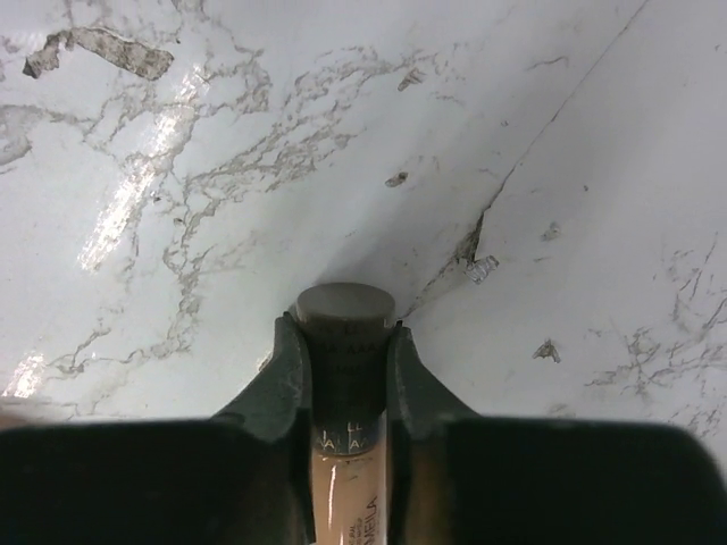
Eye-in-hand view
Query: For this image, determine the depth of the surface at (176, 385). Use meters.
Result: 0.158 meters
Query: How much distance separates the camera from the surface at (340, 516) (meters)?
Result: 0.138 meters
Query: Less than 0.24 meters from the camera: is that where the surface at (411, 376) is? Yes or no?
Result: yes
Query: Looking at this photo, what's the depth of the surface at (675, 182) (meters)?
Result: 0.147 meters
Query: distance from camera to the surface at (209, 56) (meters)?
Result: 0.125 meters
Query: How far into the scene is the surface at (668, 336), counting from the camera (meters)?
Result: 0.167 meters
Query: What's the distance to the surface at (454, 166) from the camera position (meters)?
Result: 0.140 meters
